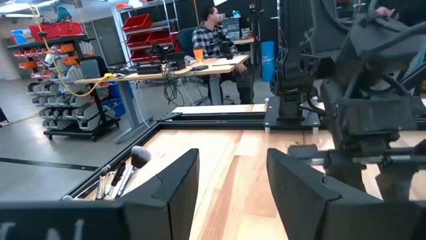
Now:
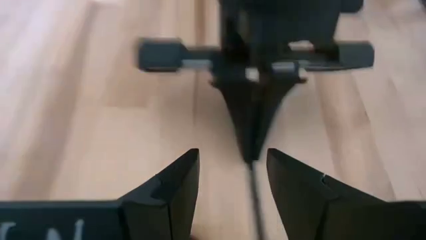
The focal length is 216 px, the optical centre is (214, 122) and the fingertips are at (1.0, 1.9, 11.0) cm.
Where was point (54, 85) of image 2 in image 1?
[215, 199]
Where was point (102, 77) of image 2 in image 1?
[244, 196]
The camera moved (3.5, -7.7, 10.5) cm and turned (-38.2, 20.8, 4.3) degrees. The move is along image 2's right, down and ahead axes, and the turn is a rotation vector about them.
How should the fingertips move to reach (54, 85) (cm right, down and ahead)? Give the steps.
Same point in image 1: (215, 199)
Lens distortion: small
Without the rotation = (215, 199) rotated by (38.2, -20.8, -4.3) degrees = (131, 51)
Shift in x = 131 - 54 = 77 px
Pixels from centre = 131 - 214 = -83 px
Depth = (focal length * move right - pixels from centre * move ahead) / shift = (216 * 3.5 - (-83) * 10.5) / 77 = (756 - (-871.5)) / 77 = 1627.5 / 77 = 21.1 cm
Right of the camera ≈ -15.8 cm
Down from the camera ≈ -3.6 cm
From the fingertips = (right, down, depth) - fingertips = (-15.8, -3.6, 21.1) - (1.0, 1.9, 11.0) = (-16.8, -5.5, 10.1) cm
Between the fingers? no
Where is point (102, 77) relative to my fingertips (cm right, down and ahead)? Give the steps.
Same point in image 1: (244, 196)
Lens distortion: small
Without the rotation = (244, 196) rotated by (38.2, -20.8, -4.3) degrees = (161, 45)
Shift in x = 161 - 102 = 59 px
Pixels from centre = 161 - 214 = -53 px
Depth = (focal length * move right - pixels from centre * move ahead) / shift = (216 * 3.5 - (-53) * 10.5) / 59 = (756 - (-556.5)) / 59 = 1312.5 / 59 = 22.2 cm
Right of the camera = (x - centre x) * depth / focal length = (102 - 214) * 22.2 / 216 = -11.5 cm
Down from the camera = (y - centre y) * depth / focal length = (77 - 122) * 22.2 / 216 = -4.6 cm
From the fingertips = (right, down, depth) - fingertips = (-11.5, -4.6, 22.2) - (1.0, 1.9, 11.0) = (-12.5, -6.5, 11.2) cm
Between the fingers? no
